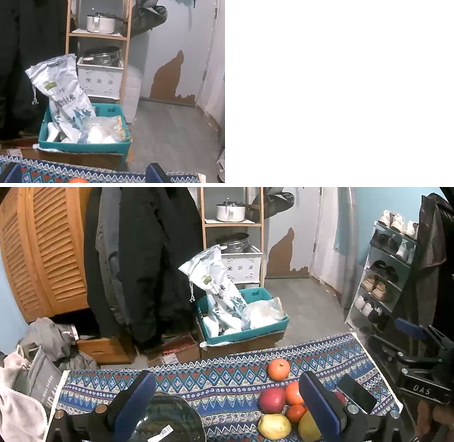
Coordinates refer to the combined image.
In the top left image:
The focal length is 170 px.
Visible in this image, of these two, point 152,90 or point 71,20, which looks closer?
point 71,20

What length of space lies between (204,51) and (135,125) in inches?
42.17

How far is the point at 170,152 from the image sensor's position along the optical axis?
1.123 m

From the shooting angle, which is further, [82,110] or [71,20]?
[71,20]

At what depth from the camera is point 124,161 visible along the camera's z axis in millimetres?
671

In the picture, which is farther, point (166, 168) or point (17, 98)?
point (166, 168)

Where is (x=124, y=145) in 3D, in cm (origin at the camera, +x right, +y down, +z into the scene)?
(4.6, 19.9, 62.1)

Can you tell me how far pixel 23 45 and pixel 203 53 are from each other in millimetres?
1646

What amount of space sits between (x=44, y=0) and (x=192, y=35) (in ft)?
4.501

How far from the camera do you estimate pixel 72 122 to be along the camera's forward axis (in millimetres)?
676

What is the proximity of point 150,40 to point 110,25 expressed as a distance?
0.835m

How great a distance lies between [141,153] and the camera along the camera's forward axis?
1.089 meters

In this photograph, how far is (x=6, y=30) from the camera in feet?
1.825

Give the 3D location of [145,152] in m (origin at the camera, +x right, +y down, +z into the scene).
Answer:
(0.232, 0.401, 1.096)

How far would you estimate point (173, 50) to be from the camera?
159.5 centimetres

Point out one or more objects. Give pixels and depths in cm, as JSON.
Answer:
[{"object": "wooden shelf", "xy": [98, 36], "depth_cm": 79.6}]

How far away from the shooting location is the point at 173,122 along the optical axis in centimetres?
149.5

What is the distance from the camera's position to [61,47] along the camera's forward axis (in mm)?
797
